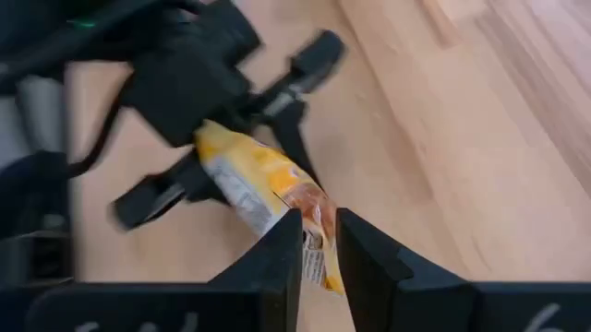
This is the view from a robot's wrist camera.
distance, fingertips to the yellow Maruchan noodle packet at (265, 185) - 5 centimeters.
